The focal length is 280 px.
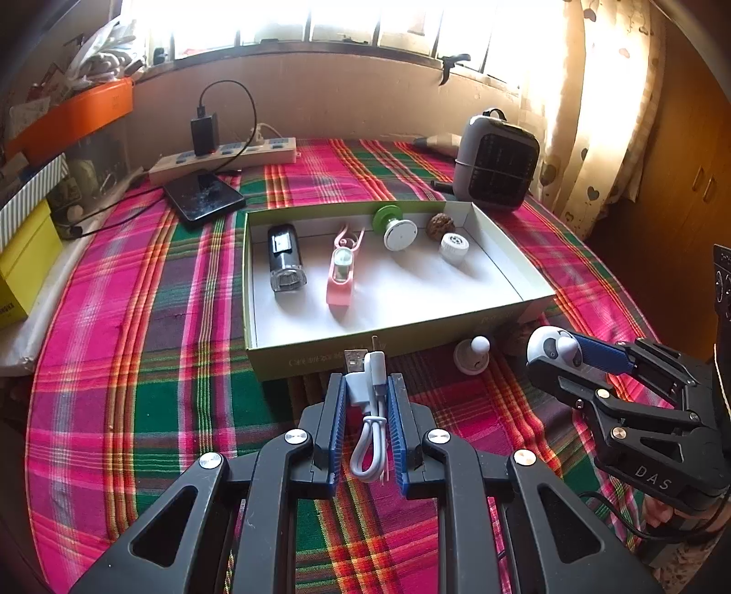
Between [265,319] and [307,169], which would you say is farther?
[307,169]

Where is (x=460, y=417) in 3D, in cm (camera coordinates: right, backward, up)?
(6.0, -16.3, -6.8)

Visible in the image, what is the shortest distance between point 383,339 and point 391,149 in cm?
47.1

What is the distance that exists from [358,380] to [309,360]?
0.155ft

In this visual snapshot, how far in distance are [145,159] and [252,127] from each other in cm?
24.5

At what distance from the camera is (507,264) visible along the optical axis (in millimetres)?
253

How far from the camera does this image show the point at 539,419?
0.164 metres

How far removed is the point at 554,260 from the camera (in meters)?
0.305

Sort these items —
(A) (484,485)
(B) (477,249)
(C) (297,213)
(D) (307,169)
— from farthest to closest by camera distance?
(D) (307,169) → (B) (477,249) → (C) (297,213) → (A) (484,485)

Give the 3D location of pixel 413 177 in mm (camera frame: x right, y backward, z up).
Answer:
(76, -403, 210)

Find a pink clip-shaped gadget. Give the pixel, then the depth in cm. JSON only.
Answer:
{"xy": [341, 274], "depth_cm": 20.6}

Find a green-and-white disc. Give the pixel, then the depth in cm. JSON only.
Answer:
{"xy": [395, 229], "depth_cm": 23.9}

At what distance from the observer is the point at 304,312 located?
0.656ft

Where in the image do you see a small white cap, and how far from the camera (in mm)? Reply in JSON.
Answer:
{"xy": [453, 248], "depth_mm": 249}

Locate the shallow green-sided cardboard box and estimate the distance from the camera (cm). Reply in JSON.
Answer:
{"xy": [320, 361], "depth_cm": 16.0}

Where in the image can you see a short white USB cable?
(367,420)

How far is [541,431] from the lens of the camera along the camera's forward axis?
157 millimetres

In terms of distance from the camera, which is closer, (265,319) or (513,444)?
(513,444)

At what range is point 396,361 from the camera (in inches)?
7.27

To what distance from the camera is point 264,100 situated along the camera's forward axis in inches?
16.40

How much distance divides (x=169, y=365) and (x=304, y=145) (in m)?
0.459

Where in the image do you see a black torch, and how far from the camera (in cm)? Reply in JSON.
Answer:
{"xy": [286, 255], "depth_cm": 20.6}

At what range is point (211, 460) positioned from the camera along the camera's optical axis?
6.2 centimetres
